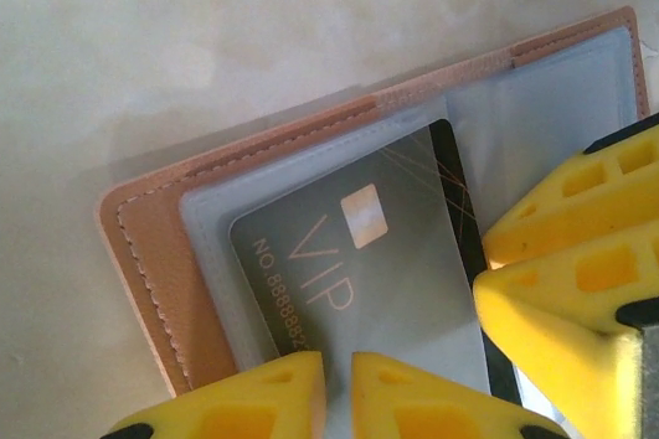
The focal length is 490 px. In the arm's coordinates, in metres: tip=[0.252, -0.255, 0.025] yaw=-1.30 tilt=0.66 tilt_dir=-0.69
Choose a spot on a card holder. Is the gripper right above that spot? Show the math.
Card holder: pixel (560, 88)
Going straight down, the gripper lands at: (320, 365)
Gap right in the picture ≈ 0.077 m
Gap up in the picture ≈ 0.061 m
Picture right, in the arm's axes = (cos(yaw), sin(yaw)) = (cos(-1.30), sin(-1.30)) = (0.267, -0.964)
Picture up, in the arm's axes = (-sin(yaw), cos(yaw)) = (0.964, 0.267)
Move = gap right × picture right + gap up × picture up = 0.077 × (0.267, -0.964) + 0.061 × (0.964, 0.267) = (0.079, -0.058) m
New position = tip + move = (0.252, -0.255) + (0.079, -0.058) = (0.331, -0.313) m
Distance to move = √(0.079² + (-0.058)²) = 0.098 m
Lined up (within 0.02 m)? 0.098 ≥ 0.02, so no
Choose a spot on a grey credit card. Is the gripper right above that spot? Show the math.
Grey credit card: pixel (351, 262)
Going straight down, the gripper lands at: (320, 365)
Gap right in the picture ≈ 0.008 m
Gap up in the picture ≈ 0.021 m
Picture right, in the arm's axes = (cos(yaw), sin(yaw)) = (cos(-1.30), sin(-1.30)) = (0.267, -0.964)
Picture up, in the arm's axes = (-sin(yaw), cos(yaw)) = (0.964, 0.267)
Move = gap right × picture right + gap up × picture up = 0.008 × (0.267, -0.964) + 0.021 × (0.964, 0.267) = (0.022, -0.002) m
New position = tip + move = (0.252, -0.255) + (0.022, -0.002) = (0.274, -0.257) m
Distance to move = √(0.022² + (-0.002)²) = 0.022 m
Lined up (within 0.02 m)? 0.022 ≥ 0.02, so no
